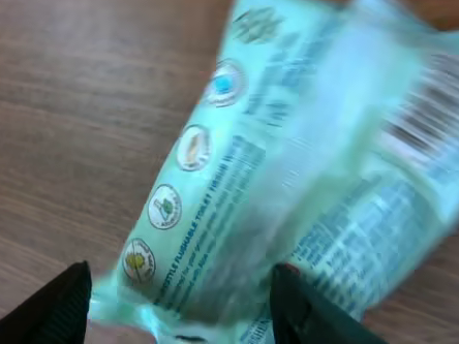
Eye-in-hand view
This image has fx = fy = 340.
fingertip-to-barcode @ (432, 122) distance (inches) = 3.0
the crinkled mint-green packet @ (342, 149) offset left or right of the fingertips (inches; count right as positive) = 1.7
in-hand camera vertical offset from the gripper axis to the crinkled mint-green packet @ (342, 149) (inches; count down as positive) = -1.4
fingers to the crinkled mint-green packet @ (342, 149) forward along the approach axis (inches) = 0.4
